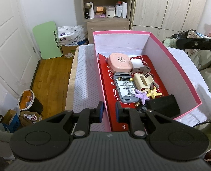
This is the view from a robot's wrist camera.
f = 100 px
**Estimate, in the real 3D scene, the distance from the red liner at x=106, y=80 to the battery at x=124, y=78. Round it. Reply in plain English.**
Just about 5 centimeters.

**In this image, is the purple starfish clip at x=141, y=95 over 50 centimeters away from the camera? Reply YES or NO.**
NO

**what is distance between the yellow starfish at x=154, y=92 and the white charger at x=137, y=65
Round it. Reply in plain English.**
Estimated: 11 centimeters.

**Tell me how far it is between the point at x=161, y=93 and the pink box at x=120, y=32. Round it. Reply in plain English.**
roughly 23 centimeters

**Compute the depth of the white charger at x=137, y=65 in camera coordinates. Round it. Reply in plain English.**
It's 33 centimeters away.

